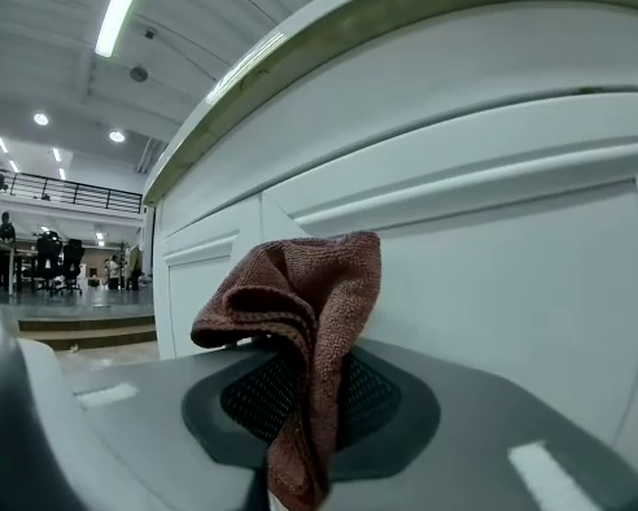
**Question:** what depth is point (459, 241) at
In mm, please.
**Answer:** From the lens, point (459, 241) is about 83 mm away.

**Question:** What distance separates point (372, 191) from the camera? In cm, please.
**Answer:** Point (372, 191) sits 10.3 cm from the camera.

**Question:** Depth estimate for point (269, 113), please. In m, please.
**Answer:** In this image, the depth of point (269, 113) is roughly 0.154 m.

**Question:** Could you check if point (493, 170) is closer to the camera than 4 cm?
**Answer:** nope

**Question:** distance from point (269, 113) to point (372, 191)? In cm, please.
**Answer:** The segment joining point (269, 113) and point (372, 191) has a length of 13.4 cm.

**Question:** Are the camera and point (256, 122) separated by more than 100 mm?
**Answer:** yep

